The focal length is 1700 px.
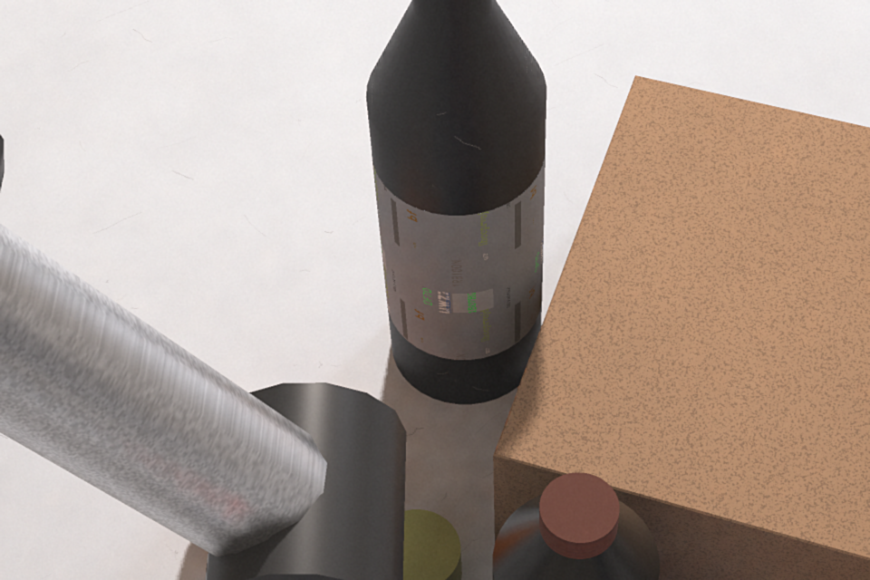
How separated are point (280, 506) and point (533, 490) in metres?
0.222

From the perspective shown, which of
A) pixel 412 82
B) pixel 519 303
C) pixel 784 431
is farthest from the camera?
pixel 519 303

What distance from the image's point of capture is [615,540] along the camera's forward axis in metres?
0.648

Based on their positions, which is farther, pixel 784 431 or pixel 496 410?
pixel 496 410

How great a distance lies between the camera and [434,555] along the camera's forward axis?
0.765m

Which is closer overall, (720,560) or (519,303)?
(720,560)

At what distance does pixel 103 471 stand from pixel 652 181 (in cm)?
38.3

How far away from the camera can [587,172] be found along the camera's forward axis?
924mm

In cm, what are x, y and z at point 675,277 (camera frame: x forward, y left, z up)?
(77.9, -11.0, 0.6)

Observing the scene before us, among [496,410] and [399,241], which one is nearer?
[399,241]

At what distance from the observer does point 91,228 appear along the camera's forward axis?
0.914 metres

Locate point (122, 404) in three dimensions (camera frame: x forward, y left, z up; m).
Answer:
(0.493, 0.091, -0.033)

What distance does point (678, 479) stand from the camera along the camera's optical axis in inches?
28.21

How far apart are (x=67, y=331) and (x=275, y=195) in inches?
17.75

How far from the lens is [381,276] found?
88.8 cm

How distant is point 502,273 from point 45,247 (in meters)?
0.281

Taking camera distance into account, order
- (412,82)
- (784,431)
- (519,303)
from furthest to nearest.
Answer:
(519,303) > (784,431) > (412,82)

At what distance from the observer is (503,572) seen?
0.666 m

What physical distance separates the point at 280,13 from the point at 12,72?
16.0 cm

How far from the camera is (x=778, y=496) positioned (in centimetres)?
71.0

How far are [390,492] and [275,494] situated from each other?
0.048 m

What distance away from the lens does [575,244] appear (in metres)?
0.792

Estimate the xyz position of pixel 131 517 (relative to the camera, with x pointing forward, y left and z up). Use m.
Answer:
(0.809, 0.145, -0.108)
